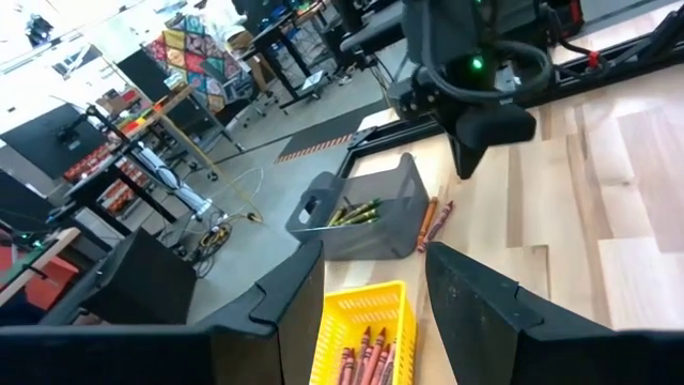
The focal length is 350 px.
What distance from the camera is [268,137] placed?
4.281 metres

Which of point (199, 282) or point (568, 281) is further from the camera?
point (199, 282)

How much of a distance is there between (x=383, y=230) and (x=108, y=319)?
7.665ft

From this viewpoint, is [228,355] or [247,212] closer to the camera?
[228,355]

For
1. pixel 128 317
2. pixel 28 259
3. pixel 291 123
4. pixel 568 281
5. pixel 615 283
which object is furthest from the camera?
pixel 291 123

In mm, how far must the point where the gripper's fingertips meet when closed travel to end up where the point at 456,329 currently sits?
34

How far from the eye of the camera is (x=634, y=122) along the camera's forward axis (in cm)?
42.2

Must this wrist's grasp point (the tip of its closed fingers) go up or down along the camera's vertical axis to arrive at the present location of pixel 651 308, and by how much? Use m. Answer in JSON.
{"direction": "down", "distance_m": 0.073}

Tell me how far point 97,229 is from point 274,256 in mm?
1992

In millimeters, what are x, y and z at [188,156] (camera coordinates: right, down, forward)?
(-2307, -574, 5089)

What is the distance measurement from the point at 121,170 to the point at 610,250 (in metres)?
3.618

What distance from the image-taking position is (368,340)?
1.306ft

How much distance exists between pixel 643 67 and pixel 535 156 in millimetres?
189

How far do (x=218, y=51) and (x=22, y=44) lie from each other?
2.186 m

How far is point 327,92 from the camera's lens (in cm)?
427.8

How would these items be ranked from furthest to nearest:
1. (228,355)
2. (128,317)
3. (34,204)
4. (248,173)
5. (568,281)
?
(248,173) > (34,204) > (128,317) > (568,281) > (228,355)

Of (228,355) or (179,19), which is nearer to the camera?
(228,355)

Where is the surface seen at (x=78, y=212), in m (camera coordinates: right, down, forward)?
(-2.188, 0.137, 2.812)

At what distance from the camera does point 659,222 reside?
1.059 feet

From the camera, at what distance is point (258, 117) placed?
535.3cm

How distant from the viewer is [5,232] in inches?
97.43

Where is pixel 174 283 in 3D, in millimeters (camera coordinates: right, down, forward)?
(-1202, 623, 2430)

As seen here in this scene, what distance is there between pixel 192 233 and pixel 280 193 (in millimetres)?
1020

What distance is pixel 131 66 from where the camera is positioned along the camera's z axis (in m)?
3.951

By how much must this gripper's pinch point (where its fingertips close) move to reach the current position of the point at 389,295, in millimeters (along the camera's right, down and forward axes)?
(39, 91, 271)

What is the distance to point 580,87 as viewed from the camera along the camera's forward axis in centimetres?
51.0

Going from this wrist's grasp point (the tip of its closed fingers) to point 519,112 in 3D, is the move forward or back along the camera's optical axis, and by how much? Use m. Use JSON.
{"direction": "forward", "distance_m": 0.194}
